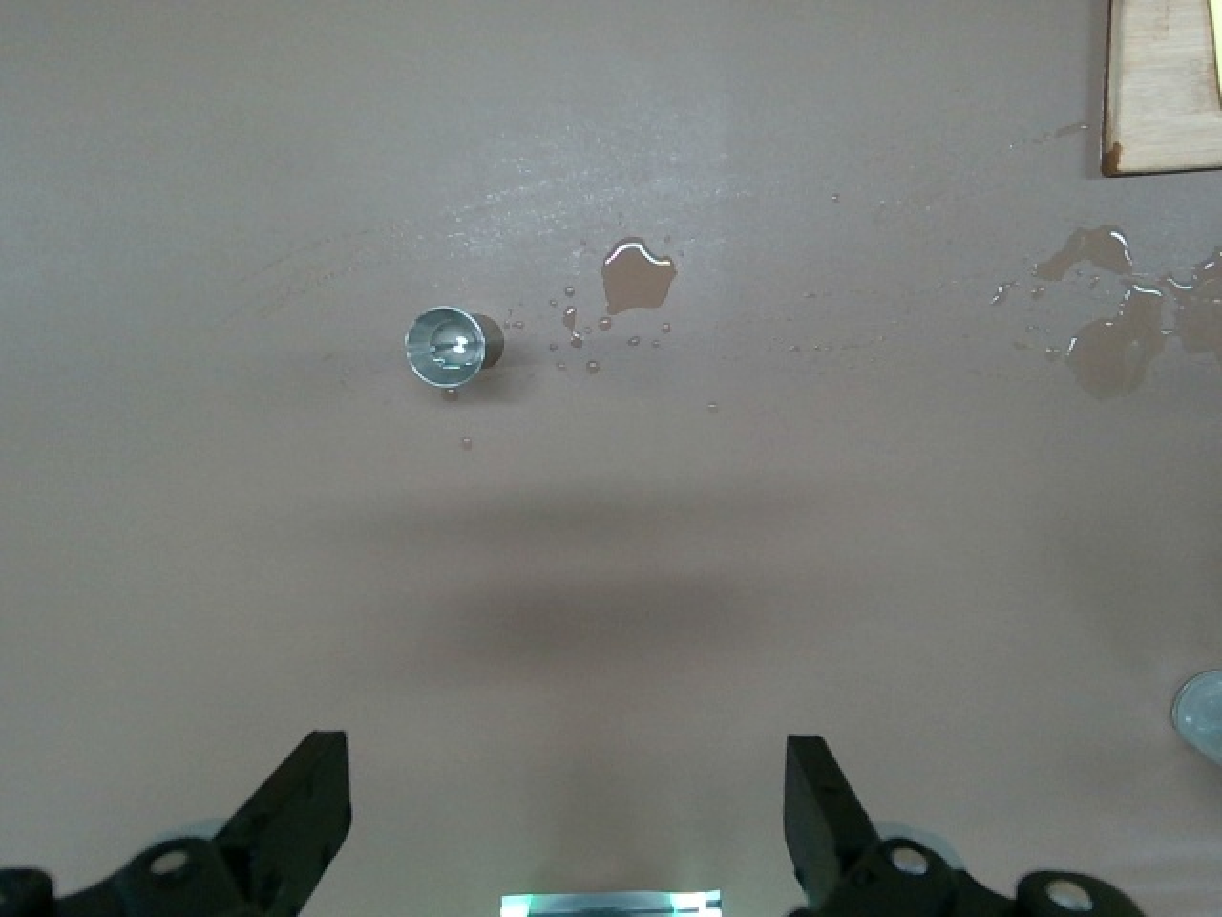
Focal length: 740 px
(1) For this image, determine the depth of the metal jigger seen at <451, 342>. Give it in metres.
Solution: 0.449 metres
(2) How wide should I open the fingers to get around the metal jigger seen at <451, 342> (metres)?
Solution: 0.053 metres
